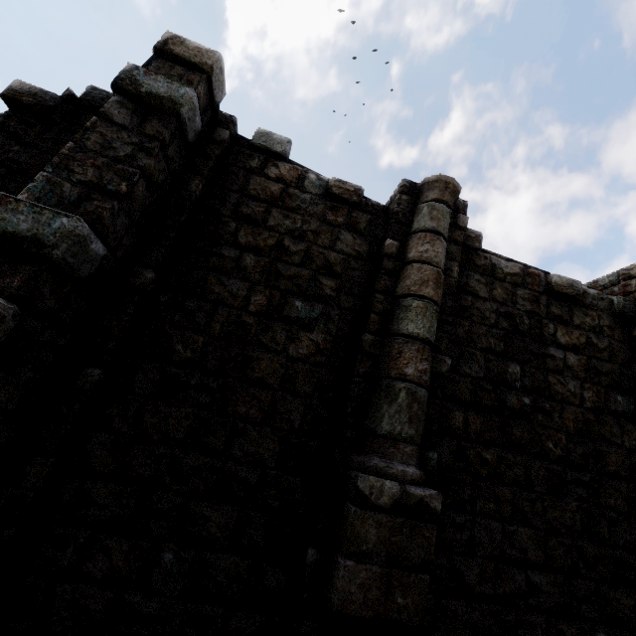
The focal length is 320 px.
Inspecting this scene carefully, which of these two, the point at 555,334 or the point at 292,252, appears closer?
the point at 292,252

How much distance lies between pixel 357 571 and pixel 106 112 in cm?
572

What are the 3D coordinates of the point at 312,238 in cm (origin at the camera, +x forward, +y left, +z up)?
(516, 9, 128)

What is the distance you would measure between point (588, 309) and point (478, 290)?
2283 millimetres

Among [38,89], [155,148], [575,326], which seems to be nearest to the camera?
[155,148]

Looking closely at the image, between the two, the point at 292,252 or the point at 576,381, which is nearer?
the point at 292,252

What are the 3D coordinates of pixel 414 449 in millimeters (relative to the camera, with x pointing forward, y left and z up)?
(3852, -1174, -1595)

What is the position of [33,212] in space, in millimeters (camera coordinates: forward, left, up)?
(2754, 2466, 917)

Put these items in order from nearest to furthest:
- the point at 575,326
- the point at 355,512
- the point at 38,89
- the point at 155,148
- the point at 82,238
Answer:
the point at 82,238
the point at 355,512
the point at 155,148
the point at 38,89
the point at 575,326

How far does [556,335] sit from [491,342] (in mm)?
1360

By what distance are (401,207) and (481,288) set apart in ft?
6.54

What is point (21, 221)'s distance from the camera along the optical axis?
2709 mm

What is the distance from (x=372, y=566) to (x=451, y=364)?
2.97 m

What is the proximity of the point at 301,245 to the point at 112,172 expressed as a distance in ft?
8.47

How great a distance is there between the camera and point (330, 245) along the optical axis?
5191 millimetres

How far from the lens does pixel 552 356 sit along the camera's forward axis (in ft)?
17.8

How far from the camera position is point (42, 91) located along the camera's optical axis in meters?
4.77

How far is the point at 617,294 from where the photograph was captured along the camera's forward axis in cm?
638

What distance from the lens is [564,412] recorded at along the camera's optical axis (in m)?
5.14

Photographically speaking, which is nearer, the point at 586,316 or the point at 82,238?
the point at 82,238

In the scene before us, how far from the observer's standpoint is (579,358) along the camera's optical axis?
553 cm

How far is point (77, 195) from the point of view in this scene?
329 centimetres

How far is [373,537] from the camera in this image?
327 centimetres
